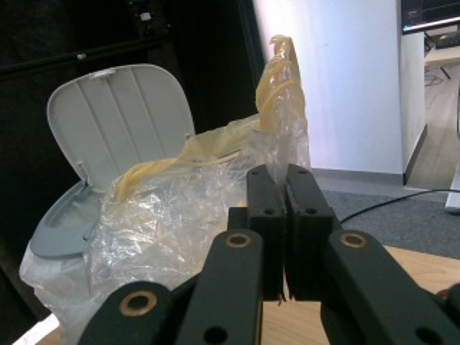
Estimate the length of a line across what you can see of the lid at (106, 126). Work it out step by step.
Physical size ≈ 16.9 cm
Edge pixels: (61, 149), (182, 89)
Apparent size = √((182 − 61)² + (149 − 89)²) = 135 px
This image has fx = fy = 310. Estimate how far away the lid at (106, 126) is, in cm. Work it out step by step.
Depth = focal length × physical size / apparent size = 310 × 16.9 / 135 = 38.8 cm
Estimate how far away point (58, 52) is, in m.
1.13
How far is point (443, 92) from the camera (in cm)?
289.7
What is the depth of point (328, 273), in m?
0.07
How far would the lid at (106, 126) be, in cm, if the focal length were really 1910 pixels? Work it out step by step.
Depth = focal length × physical size / apparent size = 1910 × 16.9 / 135 = 239.1 cm
